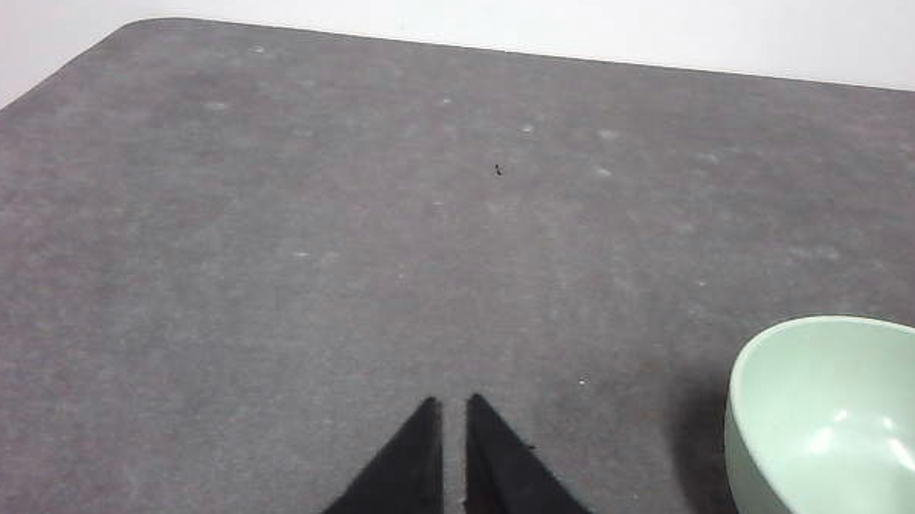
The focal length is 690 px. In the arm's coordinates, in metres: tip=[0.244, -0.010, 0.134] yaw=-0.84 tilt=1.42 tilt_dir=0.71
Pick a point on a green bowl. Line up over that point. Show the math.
Green bowl: pixel (842, 456)
Going straight down, the gripper lands: below the image
Offset right in the image ~ 0.169 m
Offset up in the image ~ 0.115 m
Image right, in the arm's axes = (cos(yaw), sin(yaw)) = (cos(-0.84), sin(-0.84)) = (0.667, -0.745)
Image up, in the arm's axes = (-sin(yaw), cos(yaw)) = (0.745, 0.667)
Move = offset right * image right + offset up * image up = 0.169 * (0.667, -0.745) + 0.115 * (0.745, 0.667) = (0.198, -0.049) m
New position = tip + move = (0.244, -0.010) + (0.198, -0.049) = (0.442, -0.059) m
Length of the move = sqrt(0.198**2 + (-0.049)**2) = 0.204 m
Lined up to begin with (within 0.02 m)? 0.204 >= 0.02, so no
